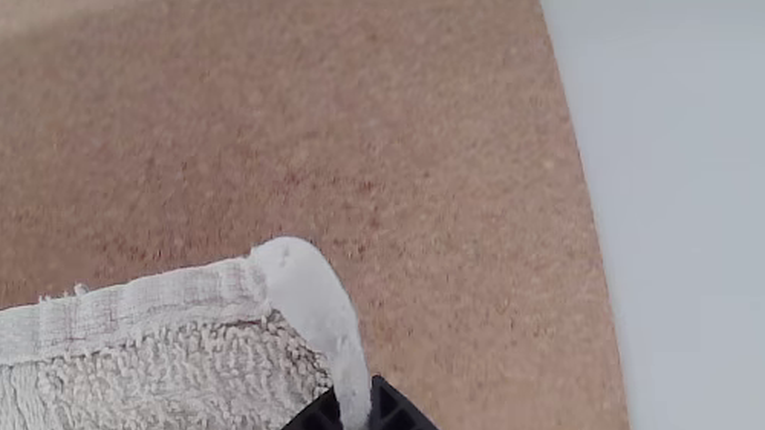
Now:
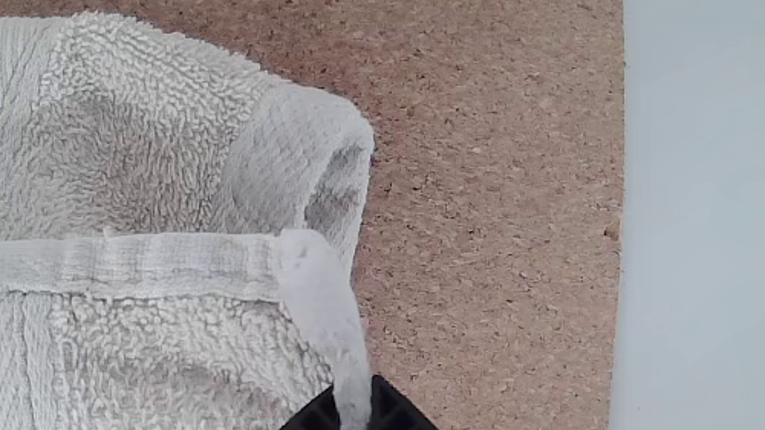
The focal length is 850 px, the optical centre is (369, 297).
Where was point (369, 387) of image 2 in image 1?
moved
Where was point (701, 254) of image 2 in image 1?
out of view
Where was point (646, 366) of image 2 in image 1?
out of view
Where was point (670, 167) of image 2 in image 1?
out of view
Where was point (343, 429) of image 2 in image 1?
moved
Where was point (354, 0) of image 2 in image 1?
out of view
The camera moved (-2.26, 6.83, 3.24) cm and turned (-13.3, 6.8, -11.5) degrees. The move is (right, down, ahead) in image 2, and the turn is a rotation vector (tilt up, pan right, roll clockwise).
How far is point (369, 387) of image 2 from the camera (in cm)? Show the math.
Match in image 1: it moved, so can't triangulate
Depth by eye ≈ 13.7 cm
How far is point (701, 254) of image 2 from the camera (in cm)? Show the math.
Match in image 1: out of view, so can't triangulate
Depth by eye ≈ 19.1 cm
